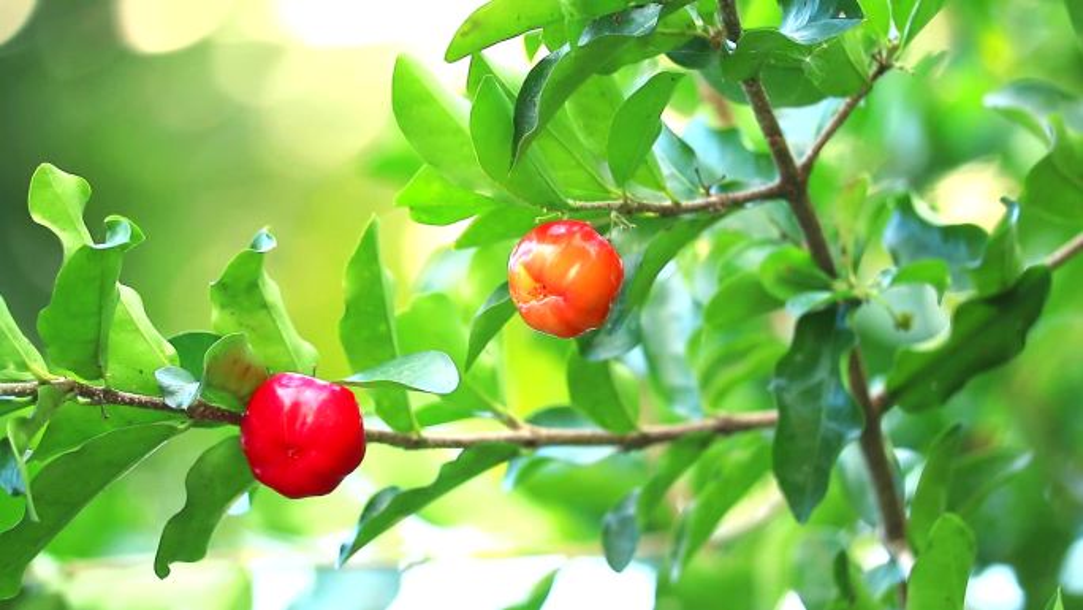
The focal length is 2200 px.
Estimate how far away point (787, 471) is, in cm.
41.1
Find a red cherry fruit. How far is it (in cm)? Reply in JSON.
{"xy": [301, 434], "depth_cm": 35.9}
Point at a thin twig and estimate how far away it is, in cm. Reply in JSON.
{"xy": [687, 205], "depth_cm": 39.0}
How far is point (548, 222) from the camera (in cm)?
38.1
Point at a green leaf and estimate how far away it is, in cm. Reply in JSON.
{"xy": [372, 325], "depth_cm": 39.6}
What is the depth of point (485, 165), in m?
0.367
